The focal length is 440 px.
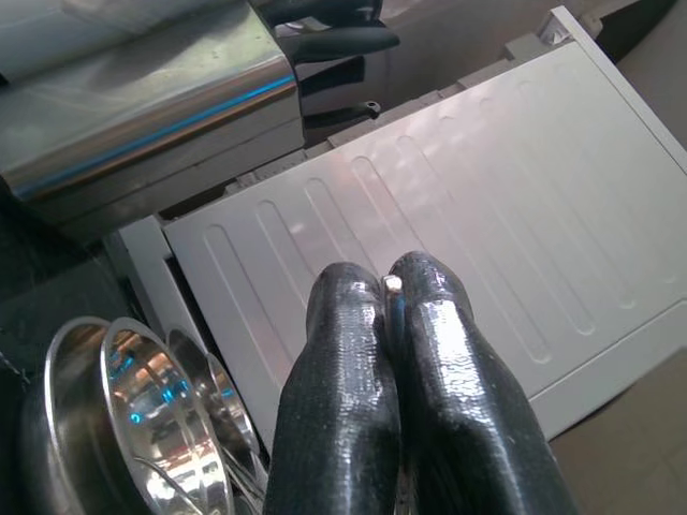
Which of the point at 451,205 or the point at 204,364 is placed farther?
the point at 451,205

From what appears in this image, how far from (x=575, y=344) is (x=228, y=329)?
0.488 metres

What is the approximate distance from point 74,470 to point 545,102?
0.794m

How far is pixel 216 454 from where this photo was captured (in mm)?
300

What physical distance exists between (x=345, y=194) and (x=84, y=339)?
1.541ft

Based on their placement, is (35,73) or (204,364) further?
(204,364)

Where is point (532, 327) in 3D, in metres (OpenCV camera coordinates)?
(0.267, 0.102, 0.604)

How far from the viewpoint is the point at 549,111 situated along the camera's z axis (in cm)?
71.8

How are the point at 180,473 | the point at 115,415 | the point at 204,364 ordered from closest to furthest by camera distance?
the point at 115,415, the point at 180,473, the point at 204,364

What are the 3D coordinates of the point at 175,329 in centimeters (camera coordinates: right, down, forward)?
(-18.0, 7.8, 44.9)

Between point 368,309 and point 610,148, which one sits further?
point 610,148

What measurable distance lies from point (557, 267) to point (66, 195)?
0.617 metres

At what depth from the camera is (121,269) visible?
1.566 feet

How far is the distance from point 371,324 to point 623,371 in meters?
0.678

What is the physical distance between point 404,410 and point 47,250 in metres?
0.344

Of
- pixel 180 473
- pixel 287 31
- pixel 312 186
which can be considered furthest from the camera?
pixel 312 186

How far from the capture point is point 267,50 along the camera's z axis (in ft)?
1.114

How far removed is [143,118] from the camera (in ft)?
1.025

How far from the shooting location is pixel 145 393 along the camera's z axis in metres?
0.274

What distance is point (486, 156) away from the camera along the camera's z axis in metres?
0.682

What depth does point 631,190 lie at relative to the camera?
26.96 inches

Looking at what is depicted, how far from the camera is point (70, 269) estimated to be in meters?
0.339

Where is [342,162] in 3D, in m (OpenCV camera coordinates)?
(-0.004, -0.146, 0.664)
